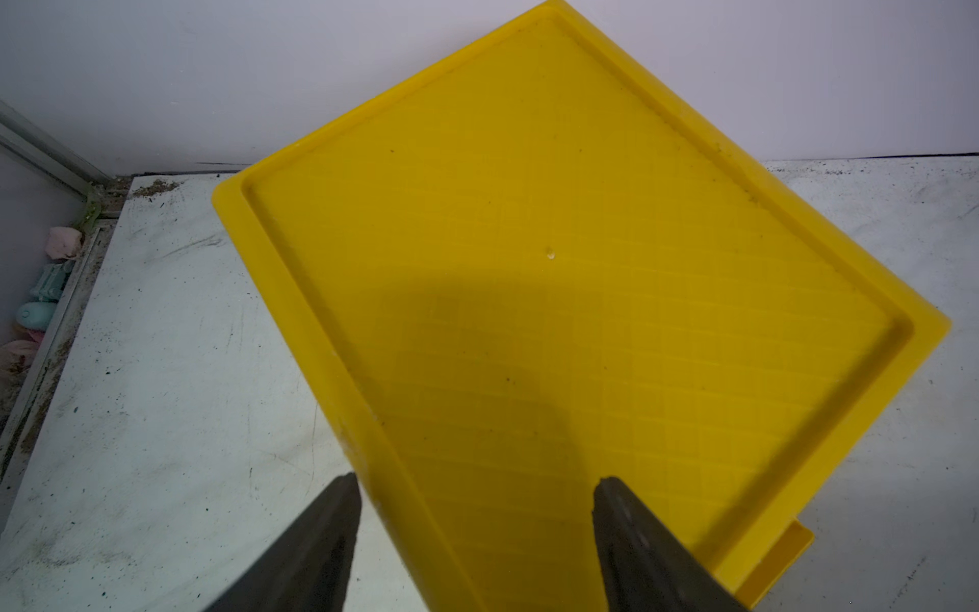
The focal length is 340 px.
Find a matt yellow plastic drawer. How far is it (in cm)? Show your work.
Position in the image: (562, 302)
Endpoints: (355, 467), (814, 211)
Span in the image = sqrt((814 - 355)^2 + (467 - 211)^2) = 526 px
Real span ≈ 18.3 cm
Distance = focal length * real span / span in the image = 340 * 18.3 / 526 = 11.8 cm
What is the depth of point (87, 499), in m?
0.30
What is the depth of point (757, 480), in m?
0.10
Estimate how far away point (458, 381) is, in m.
0.11
